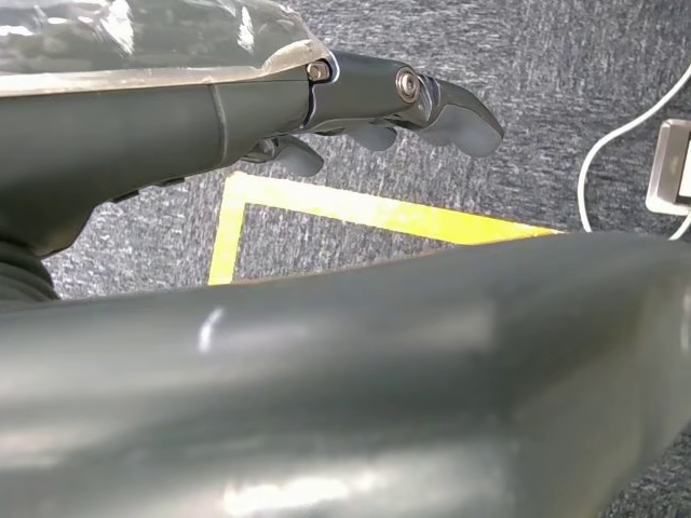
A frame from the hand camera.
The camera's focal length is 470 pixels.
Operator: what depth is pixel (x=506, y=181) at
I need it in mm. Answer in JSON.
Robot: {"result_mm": 469}
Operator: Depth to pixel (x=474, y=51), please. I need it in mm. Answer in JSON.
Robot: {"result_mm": 471}
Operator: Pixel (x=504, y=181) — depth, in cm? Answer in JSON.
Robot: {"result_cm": 46.9}
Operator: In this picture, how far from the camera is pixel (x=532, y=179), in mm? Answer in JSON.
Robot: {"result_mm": 462}
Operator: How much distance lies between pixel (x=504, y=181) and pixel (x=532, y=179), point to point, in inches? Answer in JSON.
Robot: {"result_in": 1.1}
